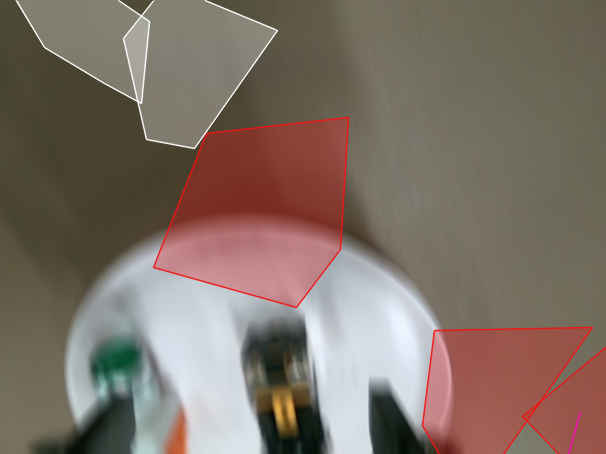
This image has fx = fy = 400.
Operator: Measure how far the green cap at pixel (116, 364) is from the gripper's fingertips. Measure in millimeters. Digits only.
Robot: 66
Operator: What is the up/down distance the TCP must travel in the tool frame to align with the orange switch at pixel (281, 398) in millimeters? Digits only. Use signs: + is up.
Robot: -5
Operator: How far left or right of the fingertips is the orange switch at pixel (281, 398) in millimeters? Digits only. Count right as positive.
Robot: +12
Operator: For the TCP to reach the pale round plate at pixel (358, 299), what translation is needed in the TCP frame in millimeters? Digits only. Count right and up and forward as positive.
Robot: +49, +33, +28
